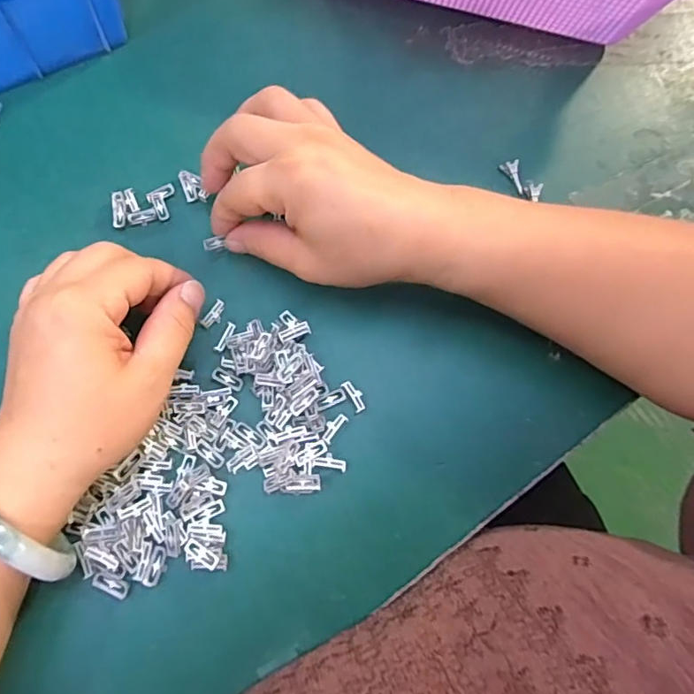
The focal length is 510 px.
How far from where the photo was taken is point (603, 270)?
0.233 metres

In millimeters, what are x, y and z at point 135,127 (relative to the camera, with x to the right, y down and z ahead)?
(-135, -141, 295)

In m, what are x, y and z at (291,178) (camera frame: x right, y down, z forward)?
(-0.025, -0.075, 0.214)

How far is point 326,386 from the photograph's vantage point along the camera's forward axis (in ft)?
0.883

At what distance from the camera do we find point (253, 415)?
26.3 cm

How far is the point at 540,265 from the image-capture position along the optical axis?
23.2 centimetres

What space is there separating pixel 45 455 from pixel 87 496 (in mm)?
60

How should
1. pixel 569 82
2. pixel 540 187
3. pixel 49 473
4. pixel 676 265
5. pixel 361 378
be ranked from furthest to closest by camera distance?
pixel 569 82 → pixel 540 187 → pixel 361 378 → pixel 676 265 → pixel 49 473

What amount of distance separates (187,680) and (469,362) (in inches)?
7.88

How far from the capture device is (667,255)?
0.787 feet

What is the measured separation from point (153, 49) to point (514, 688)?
1.247 ft

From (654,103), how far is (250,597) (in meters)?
0.374

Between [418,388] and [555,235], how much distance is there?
10.1 cm

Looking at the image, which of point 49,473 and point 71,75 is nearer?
point 49,473

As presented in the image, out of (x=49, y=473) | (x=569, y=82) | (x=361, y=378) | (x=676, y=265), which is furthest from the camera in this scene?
(x=569, y=82)

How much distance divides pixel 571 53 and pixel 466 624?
0.343 m

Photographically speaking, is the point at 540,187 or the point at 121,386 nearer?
the point at 121,386

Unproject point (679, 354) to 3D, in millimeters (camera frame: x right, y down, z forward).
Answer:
(141, -1, 250)

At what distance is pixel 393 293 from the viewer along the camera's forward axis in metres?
0.290

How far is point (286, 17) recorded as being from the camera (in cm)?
32.6

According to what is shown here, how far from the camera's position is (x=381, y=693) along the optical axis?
0.685ft

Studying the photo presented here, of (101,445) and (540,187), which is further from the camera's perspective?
(540,187)

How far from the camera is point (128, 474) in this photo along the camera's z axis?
0.244 meters
